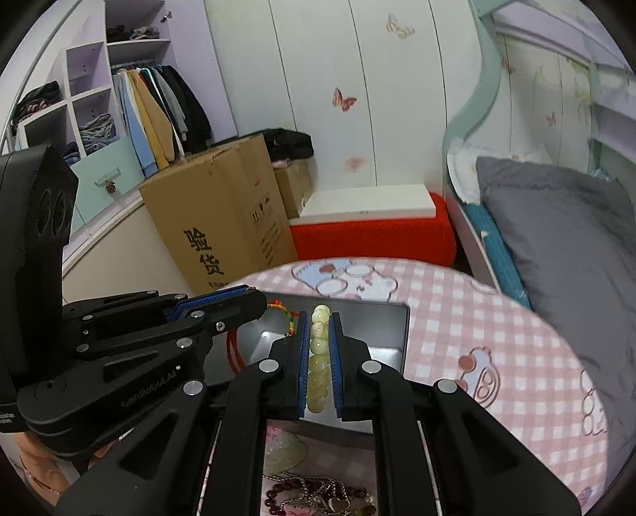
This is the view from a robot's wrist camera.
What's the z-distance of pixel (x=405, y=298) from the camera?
Approximately 9.6 in.
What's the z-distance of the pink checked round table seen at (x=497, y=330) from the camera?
Approximately 7.3 in.
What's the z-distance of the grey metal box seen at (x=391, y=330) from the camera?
Approximately 7.2 in.
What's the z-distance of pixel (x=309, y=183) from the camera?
Approximately 51.3 in.
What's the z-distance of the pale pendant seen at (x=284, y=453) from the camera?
Approximately 5.5 in.
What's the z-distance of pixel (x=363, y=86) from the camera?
Approximately 38.1 in.
